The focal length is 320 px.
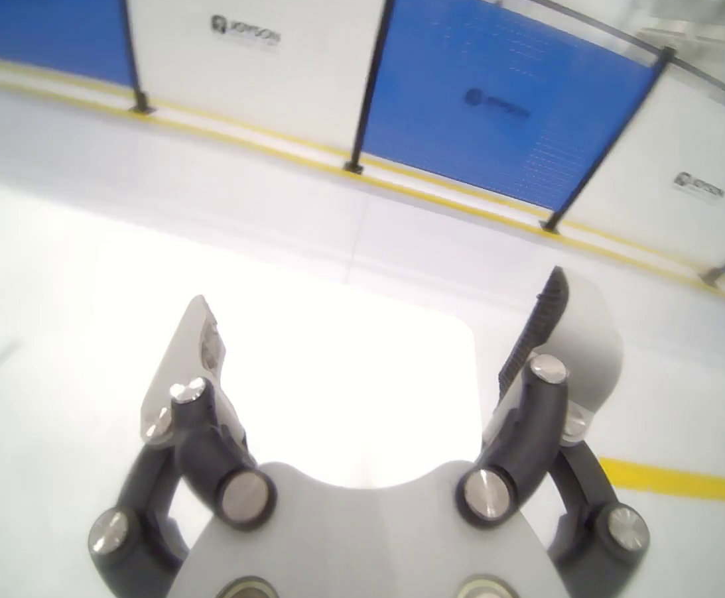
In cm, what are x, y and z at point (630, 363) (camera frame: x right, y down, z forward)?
(125.4, 30.6, 141.7)

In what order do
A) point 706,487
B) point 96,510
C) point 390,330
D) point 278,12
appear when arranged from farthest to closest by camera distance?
point 278,12 > point 706,487 > point 390,330 > point 96,510

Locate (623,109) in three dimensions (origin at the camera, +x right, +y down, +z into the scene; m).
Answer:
(1.451, -1.053, 1.567)

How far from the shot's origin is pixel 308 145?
6.603 ft

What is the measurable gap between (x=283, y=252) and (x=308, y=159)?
856 mm

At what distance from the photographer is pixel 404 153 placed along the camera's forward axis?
76.83 inches

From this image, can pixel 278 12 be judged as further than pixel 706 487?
Yes

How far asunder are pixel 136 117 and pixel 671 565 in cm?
322.1

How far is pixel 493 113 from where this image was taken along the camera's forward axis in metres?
1.706

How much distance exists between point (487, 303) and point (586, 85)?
4.328ft

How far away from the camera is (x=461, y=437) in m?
0.365

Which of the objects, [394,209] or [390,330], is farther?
[394,209]

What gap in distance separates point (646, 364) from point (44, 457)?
6.572 ft

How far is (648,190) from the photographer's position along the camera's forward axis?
1.869 metres

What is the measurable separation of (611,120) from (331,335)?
216.3cm

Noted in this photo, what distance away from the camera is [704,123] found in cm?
153.8

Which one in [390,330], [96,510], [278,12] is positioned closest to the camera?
[96,510]

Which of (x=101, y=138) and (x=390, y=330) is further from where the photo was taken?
(x=101, y=138)

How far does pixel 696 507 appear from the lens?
1.024 meters

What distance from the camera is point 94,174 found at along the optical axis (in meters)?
1.480

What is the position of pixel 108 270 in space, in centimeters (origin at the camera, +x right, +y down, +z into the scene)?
(-32.6, -3.6, 40.6)

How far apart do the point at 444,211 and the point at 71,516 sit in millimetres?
1925

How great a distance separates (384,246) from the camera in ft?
5.150
